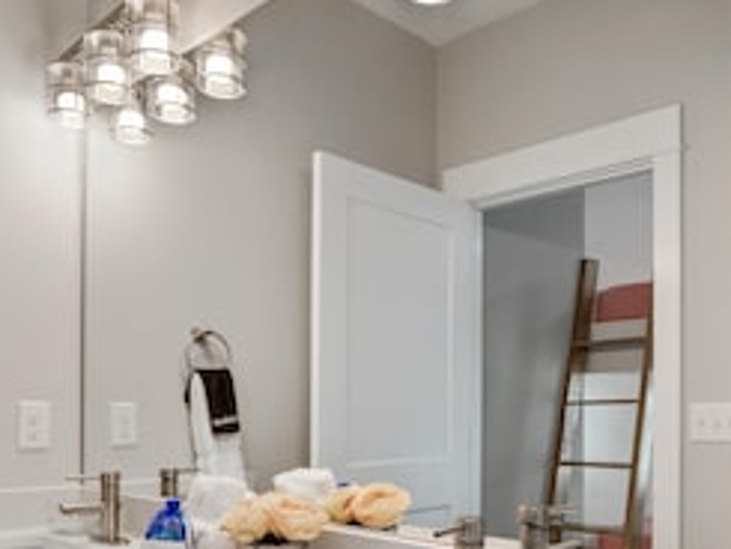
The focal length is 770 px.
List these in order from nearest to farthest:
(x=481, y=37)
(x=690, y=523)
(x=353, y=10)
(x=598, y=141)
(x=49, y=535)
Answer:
(x=690, y=523) → (x=598, y=141) → (x=481, y=37) → (x=353, y=10) → (x=49, y=535)

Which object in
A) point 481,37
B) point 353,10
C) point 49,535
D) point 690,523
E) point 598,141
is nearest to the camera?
point 690,523

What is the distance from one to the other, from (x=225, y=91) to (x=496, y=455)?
103 centimetres

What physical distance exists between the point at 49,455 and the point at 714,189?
170 cm

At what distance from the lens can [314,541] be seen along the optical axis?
126 cm

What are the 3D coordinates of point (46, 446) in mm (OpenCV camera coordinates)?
(-803, 447, 1956)

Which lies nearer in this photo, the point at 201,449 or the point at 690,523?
the point at 690,523

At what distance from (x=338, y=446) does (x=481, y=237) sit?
1.47ft

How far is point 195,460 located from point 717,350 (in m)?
1.14

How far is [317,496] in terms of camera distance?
1313mm

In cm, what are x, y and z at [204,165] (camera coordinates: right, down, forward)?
(-35, -22, 180)

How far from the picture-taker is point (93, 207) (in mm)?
2106

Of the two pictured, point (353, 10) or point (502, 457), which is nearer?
point (502, 457)

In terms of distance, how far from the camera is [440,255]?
125 centimetres

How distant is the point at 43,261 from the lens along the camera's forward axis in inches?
80.8

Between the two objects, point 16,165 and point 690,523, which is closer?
point 690,523

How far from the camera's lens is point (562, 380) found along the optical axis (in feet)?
3.37

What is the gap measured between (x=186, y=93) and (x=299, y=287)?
622 mm

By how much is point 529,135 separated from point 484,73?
0.14 m

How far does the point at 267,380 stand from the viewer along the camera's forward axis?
4.93 ft

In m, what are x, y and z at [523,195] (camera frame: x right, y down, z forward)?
(0.23, -0.11, 1.15)

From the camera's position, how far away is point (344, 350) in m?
1.36

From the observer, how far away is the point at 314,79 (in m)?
1.55
